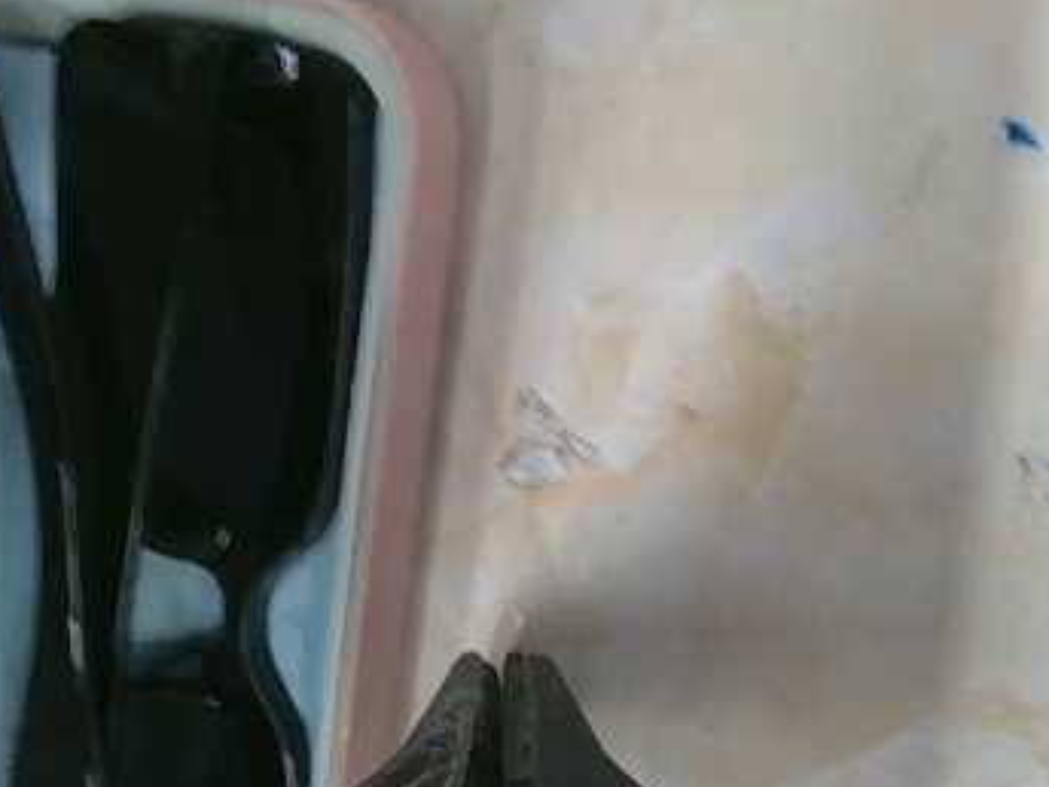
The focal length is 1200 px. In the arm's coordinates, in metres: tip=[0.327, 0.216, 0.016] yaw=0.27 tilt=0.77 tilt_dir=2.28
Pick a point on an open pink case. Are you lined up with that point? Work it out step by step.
Open pink case: pixel (428, 199)
Spot straight below the gripper: (523, 670)
Error right in the image ~ -0.008 m
Error up in the image ~ 0.058 m
Image right, in the arm's axes = (cos(yaw), sin(yaw)) = (cos(0.27), sin(0.27)) = (0.964, 0.267)
Image up, in the arm's axes = (-sin(yaw), cos(yaw)) = (-0.267, 0.964)
Move = error right * image right + error up * image up = -0.008 * (0.964, 0.267) + 0.058 * (-0.267, 0.964) = (-0.023, 0.054) m
Goal = tip + move = (0.327, 0.216) + (-0.023, 0.054) = (0.304, 0.270) m
Length of the move = sqrt((-0.023)**2 + 0.054**2) = 0.059 m
Lined up (within 0.02 m)? 0.059 >= 0.02, so no
